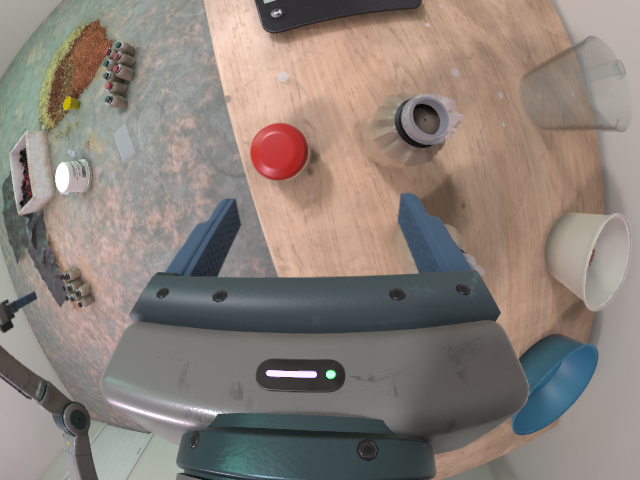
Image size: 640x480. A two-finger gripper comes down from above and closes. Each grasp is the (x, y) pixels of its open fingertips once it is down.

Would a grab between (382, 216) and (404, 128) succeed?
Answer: No

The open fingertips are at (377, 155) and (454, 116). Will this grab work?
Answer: Yes

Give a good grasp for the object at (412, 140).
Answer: [[409, 169], [420, 84]]

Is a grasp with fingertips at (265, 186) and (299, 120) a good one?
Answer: Yes

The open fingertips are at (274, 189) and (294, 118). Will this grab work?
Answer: Yes

